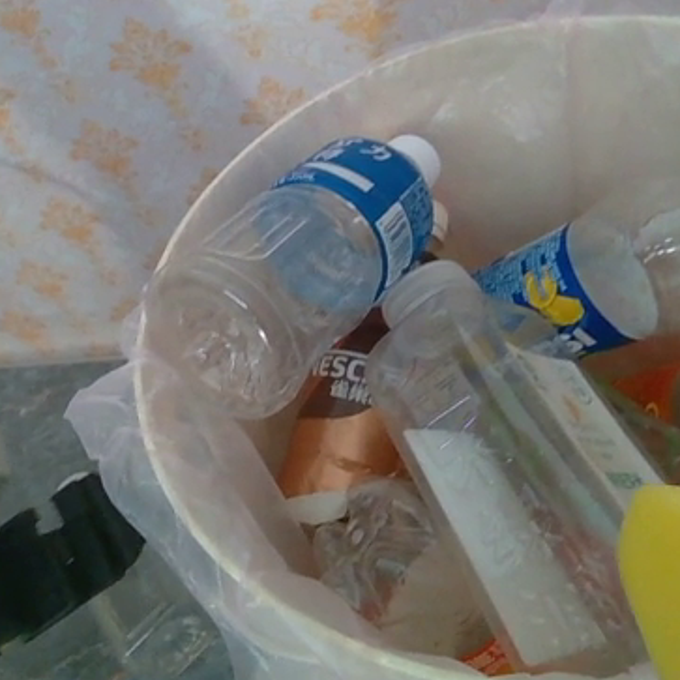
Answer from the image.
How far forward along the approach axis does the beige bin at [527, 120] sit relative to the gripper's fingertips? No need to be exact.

0.26 meters

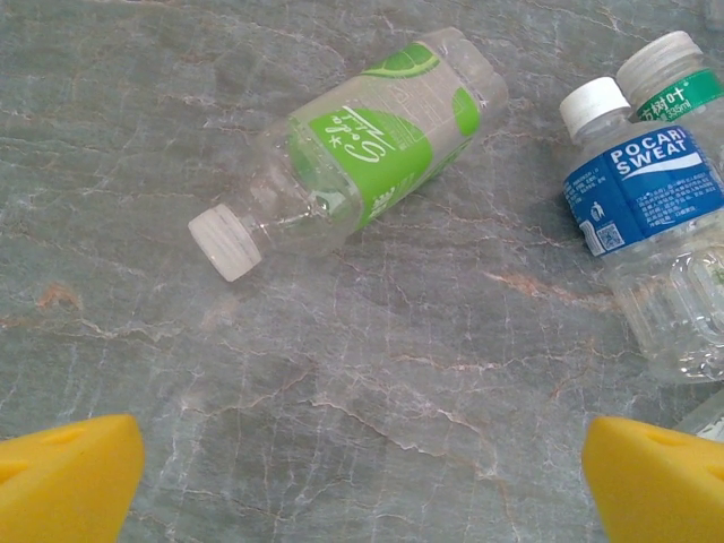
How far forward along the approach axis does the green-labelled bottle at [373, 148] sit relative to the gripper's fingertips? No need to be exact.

0.13 meters

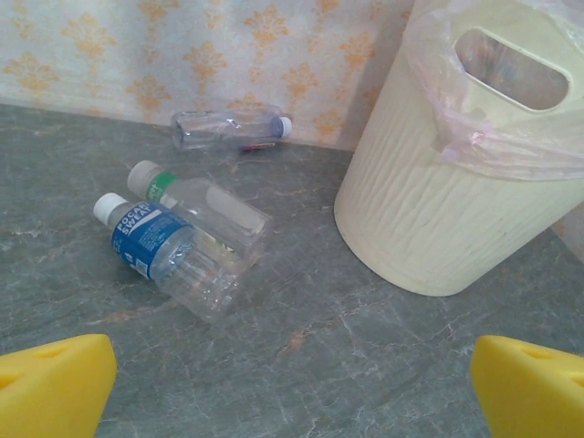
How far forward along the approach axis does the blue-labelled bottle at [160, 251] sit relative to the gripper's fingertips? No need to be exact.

0.20 meters

